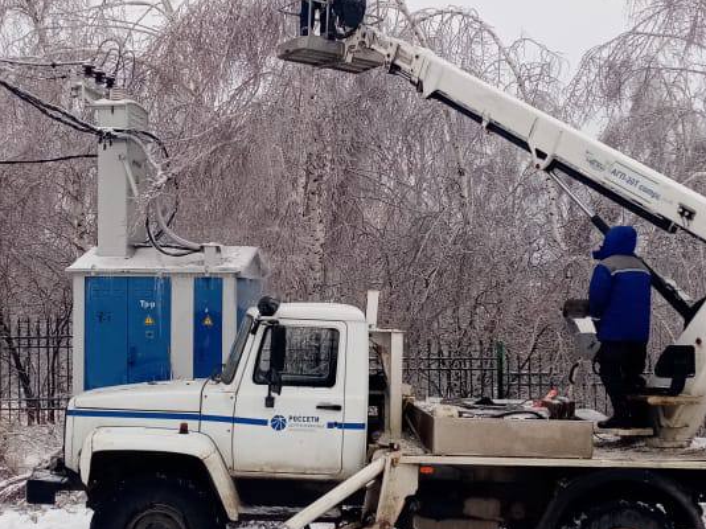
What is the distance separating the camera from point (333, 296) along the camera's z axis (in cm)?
1336

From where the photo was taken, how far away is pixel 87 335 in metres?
9.52

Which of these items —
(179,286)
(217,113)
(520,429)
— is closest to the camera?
(520,429)

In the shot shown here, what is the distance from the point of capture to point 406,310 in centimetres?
1390

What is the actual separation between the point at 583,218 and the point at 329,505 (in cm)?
780

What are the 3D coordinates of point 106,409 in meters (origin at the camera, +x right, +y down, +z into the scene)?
(-1.90, 1.12, 7.26)

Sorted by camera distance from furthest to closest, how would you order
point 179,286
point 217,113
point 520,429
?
point 217,113 → point 179,286 → point 520,429

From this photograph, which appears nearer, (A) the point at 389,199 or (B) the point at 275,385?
(B) the point at 275,385

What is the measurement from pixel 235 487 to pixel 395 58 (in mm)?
4062

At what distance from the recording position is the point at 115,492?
711cm

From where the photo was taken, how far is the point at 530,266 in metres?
13.7

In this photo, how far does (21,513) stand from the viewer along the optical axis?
972 centimetres

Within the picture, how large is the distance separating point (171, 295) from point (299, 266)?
3588 mm

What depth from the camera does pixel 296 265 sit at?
42.3 ft

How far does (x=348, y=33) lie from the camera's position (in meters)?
8.65

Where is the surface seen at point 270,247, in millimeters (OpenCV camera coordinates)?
(-1127, -219, 12972)

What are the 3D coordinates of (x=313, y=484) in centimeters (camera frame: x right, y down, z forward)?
(-30, 167, 712)

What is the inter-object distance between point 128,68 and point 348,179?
167 inches

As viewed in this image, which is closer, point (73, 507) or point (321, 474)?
point (321, 474)

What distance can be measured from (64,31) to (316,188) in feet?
19.6

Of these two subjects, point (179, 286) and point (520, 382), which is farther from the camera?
point (520, 382)

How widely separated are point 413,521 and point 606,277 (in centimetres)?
236

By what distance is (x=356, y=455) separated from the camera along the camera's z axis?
7.04 metres
